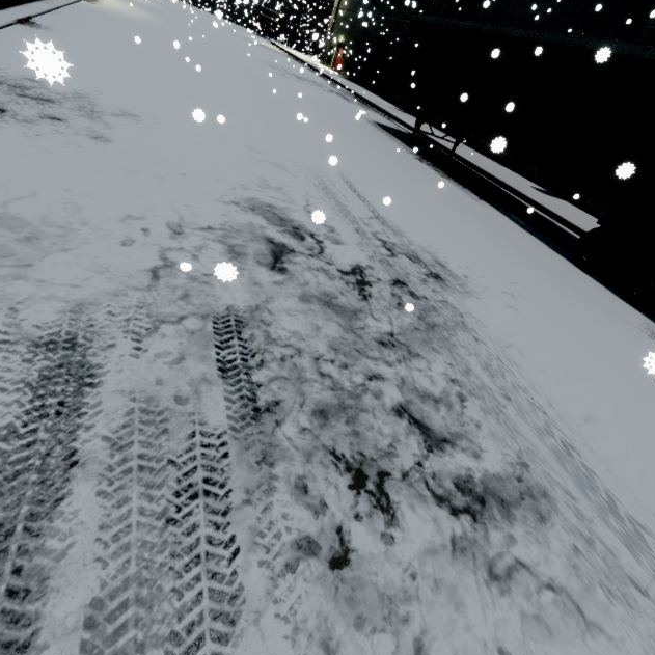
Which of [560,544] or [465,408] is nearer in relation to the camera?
[560,544]

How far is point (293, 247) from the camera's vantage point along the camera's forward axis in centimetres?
397

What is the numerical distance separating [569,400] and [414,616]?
2.88 meters

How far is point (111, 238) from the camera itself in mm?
2979

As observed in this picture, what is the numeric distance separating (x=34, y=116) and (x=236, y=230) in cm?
327

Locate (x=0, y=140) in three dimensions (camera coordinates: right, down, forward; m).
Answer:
(-3.56, -2.04, 3.61)

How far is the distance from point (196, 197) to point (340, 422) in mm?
3376

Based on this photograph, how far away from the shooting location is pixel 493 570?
1.90 meters

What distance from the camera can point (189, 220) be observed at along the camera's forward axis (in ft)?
11.9

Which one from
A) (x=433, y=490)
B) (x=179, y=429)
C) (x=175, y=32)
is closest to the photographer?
(x=179, y=429)

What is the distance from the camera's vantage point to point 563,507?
2.40m

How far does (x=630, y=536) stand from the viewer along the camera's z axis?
2.42 m

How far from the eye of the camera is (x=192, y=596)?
4.62ft

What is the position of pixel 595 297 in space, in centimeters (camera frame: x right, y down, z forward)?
(523, -59, 650)

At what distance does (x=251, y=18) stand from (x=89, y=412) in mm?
68252

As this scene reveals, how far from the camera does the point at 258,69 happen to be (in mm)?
16685

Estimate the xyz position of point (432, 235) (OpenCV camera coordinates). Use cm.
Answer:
(192, -169, 608)

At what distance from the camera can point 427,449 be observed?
2.38 m

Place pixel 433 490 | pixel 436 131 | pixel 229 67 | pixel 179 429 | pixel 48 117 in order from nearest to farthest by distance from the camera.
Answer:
pixel 179 429 < pixel 433 490 < pixel 48 117 < pixel 229 67 < pixel 436 131

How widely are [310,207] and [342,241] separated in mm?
982

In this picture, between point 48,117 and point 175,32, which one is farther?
point 175,32

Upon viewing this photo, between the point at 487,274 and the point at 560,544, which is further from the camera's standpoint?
the point at 487,274

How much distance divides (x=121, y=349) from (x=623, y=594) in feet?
11.5
